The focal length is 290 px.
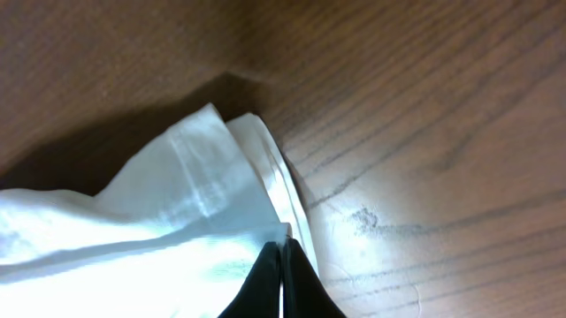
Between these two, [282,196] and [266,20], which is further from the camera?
[282,196]

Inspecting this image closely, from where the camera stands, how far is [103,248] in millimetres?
155

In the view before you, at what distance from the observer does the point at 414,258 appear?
0.172 metres

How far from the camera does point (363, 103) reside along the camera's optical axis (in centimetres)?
14.0

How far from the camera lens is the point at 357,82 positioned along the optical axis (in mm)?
136

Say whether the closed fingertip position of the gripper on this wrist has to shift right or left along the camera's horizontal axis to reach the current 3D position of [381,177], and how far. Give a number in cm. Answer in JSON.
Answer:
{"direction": "right", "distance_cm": 5.4}

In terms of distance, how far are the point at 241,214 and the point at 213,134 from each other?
42mm

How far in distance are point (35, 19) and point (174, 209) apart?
111 mm

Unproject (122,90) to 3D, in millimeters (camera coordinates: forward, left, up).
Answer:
(144, 80, 34)

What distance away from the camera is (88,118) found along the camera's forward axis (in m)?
0.151

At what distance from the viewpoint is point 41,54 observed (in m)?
0.140

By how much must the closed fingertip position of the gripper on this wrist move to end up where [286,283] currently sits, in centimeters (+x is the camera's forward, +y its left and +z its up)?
(-2.3, -0.2, 0.3)

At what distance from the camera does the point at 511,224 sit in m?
0.159

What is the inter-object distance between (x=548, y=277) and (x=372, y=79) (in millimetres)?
164

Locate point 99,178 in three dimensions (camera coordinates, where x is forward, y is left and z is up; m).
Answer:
(0.164, 0.104, -0.012)

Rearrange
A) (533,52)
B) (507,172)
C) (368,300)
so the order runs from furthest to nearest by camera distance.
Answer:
(368,300), (507,172), (533,52)

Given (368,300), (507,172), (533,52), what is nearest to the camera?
(533,52)

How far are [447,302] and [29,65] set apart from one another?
275 millimetres

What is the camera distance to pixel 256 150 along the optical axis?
14.3 centimetres

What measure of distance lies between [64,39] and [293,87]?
0.113 m

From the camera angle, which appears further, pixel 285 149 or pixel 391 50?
pixel 285 149

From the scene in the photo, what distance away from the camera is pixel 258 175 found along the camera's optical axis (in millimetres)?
142

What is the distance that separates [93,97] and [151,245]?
0.083m

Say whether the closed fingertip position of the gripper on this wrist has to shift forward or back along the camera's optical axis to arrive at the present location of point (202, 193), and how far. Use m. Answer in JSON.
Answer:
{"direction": "forward", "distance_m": 0.047}

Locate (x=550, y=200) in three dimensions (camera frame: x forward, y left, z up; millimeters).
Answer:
(152, -145, -23)

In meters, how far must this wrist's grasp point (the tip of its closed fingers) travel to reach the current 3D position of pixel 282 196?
0.057

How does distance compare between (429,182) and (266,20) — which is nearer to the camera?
(266,20)
